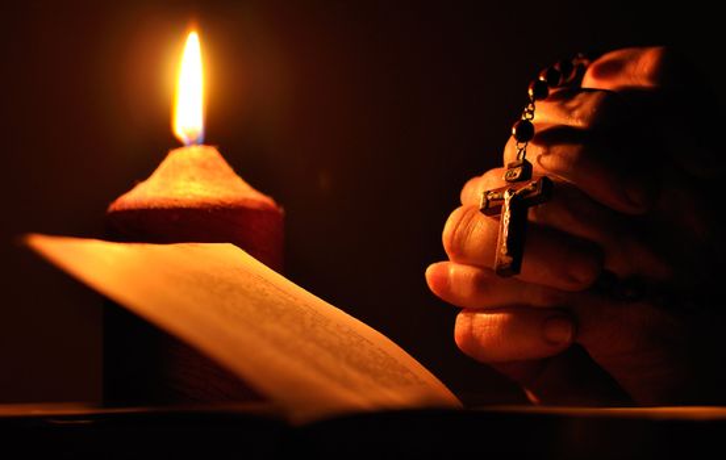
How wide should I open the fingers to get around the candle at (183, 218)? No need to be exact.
7cm
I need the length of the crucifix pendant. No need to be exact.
4cm
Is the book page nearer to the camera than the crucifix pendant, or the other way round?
the book page
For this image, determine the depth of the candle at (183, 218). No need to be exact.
41cm
